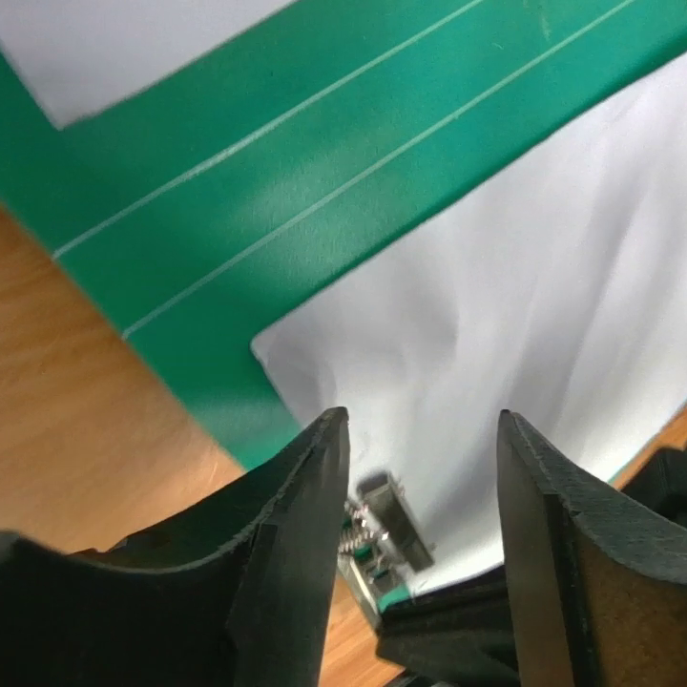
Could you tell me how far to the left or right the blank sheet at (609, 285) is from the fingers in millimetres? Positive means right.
+70
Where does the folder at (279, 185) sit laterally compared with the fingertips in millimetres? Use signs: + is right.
-29
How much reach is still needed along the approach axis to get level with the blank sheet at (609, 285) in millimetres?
90
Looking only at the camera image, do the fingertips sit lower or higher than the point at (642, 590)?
higher
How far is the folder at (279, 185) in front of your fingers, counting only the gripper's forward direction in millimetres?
25
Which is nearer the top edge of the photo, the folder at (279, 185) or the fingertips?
the folder at (279, 185)
